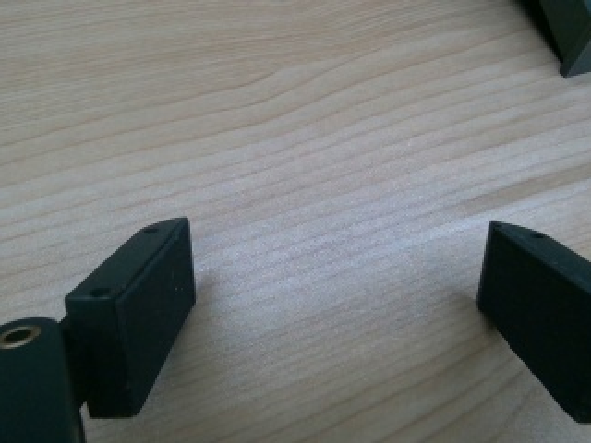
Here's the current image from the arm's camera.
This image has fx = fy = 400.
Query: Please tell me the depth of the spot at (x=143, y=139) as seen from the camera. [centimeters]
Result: 13.8 cm.
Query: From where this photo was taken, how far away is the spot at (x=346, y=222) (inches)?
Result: 4.8 in.
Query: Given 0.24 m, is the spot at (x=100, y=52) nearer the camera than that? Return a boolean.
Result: True
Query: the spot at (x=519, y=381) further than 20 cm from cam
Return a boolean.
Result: False
